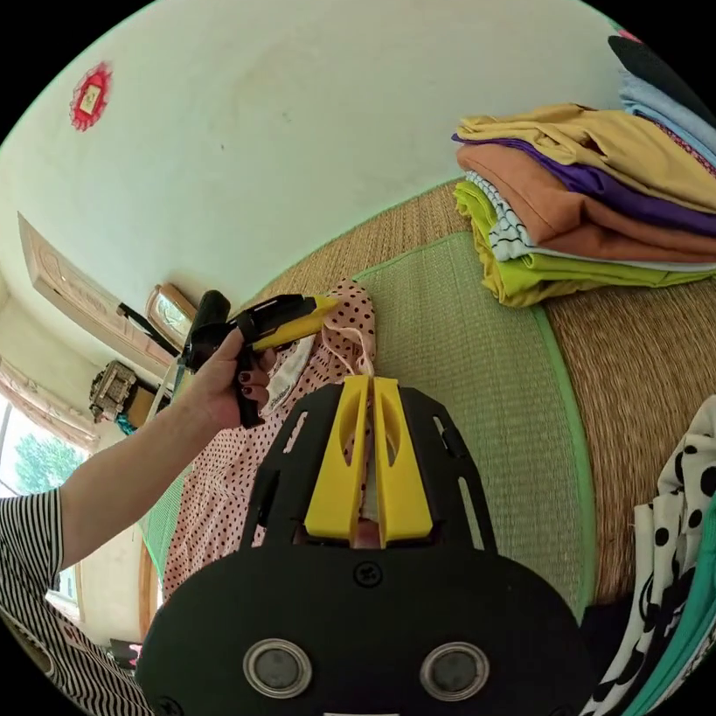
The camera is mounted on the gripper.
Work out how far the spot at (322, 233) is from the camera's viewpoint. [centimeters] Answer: 51.9
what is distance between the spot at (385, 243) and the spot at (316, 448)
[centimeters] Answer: 37.4
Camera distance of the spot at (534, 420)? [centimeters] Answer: 12.8
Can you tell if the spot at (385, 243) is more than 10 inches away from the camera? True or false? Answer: True.
